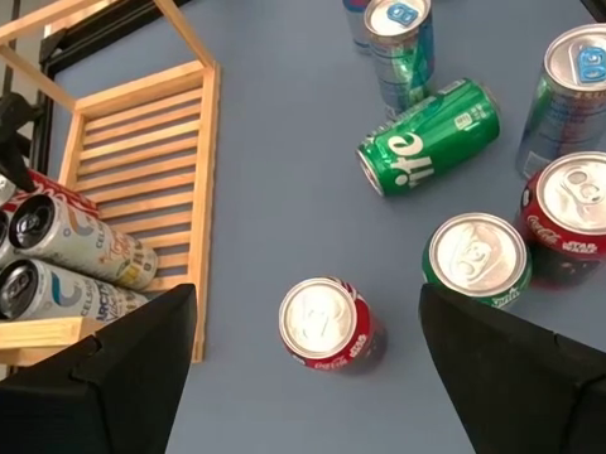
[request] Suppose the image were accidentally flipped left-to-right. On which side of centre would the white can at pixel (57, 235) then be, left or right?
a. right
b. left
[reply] a
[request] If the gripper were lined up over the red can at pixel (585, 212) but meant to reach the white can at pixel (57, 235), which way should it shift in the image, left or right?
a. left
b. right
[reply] a
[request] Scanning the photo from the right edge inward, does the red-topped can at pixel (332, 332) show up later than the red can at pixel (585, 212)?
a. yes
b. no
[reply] a
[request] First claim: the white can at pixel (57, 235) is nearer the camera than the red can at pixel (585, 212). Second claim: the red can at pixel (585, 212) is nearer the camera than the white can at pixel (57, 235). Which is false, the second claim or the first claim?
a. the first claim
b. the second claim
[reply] a
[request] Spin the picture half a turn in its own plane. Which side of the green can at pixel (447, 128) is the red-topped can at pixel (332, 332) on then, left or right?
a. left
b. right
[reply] b
